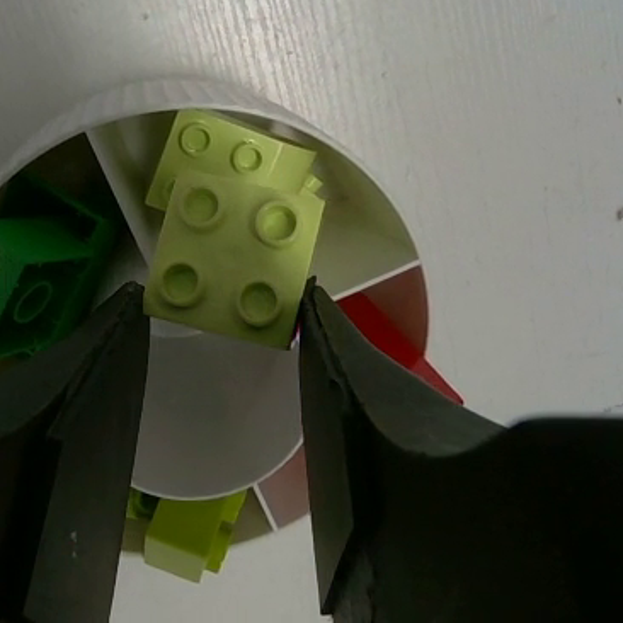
Q1. If a card slides sideways across the lens and the dark green brick at x=12, y=291 is still visible after the lime brick at x=237, y=259 is hidden, which side did the card come from, left or right?
A1. Right.

Q2. Does moving the dark green brick at x=12, y=291 rightward, as the camera sees it, eat into the gap between it and the lime brick at x=237, y=259?
A2. Yes.

